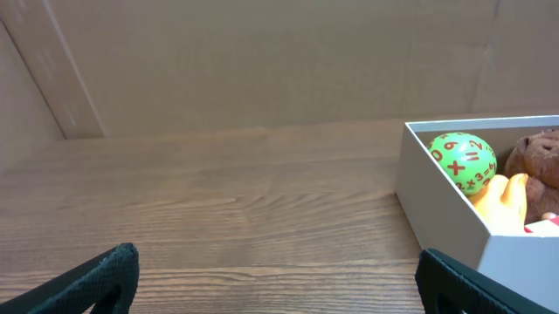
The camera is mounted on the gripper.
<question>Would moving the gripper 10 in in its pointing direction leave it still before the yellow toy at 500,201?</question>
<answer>nope</answer>
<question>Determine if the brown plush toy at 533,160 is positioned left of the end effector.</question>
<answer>nope</answer>
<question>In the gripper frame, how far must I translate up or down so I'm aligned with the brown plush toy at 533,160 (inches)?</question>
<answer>down by 2.0 in</answer>
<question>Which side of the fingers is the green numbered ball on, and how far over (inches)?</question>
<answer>right by 6.7 in</answer>
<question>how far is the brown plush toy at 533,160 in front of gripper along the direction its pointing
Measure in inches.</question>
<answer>7.0 in</answer>
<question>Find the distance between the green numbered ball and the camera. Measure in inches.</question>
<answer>10.5 in</answer>
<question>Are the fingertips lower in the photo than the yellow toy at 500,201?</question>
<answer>yep</answer>
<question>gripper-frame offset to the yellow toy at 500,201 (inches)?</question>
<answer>right by 8.2 in / down by 3.2 in / forward by 5.9 in</answer>
